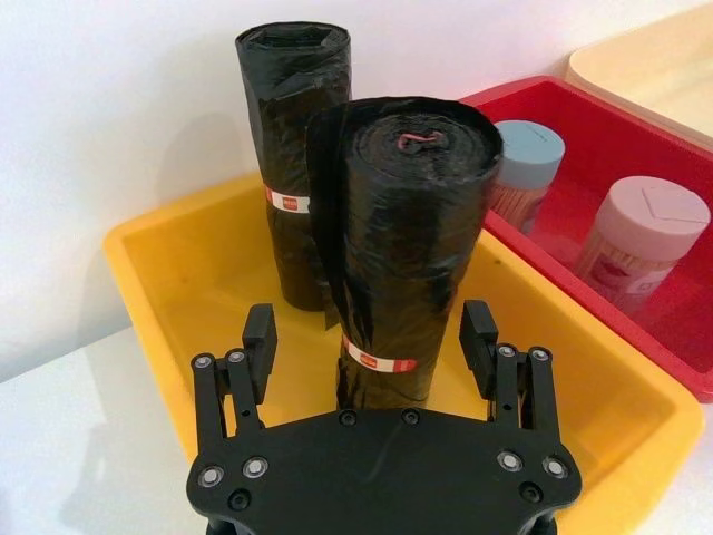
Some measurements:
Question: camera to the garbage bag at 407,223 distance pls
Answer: The camera is 11.9 centimetres from the garbage bag at 407,223.

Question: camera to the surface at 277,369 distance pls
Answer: The camera is 24.8 centimetres from the surface at 277,369.

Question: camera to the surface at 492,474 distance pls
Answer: The camera is 10.4 centimetres from the surface at 492,474.

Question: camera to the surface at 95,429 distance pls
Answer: The camera is 21.7 centimetres from the surface at 95,429.

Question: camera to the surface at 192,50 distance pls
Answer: The camera is 20.3 centimetres from the surface at 192,50.

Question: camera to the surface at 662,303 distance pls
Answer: The camera is 29.6 centimetres from the surface at 662,303.

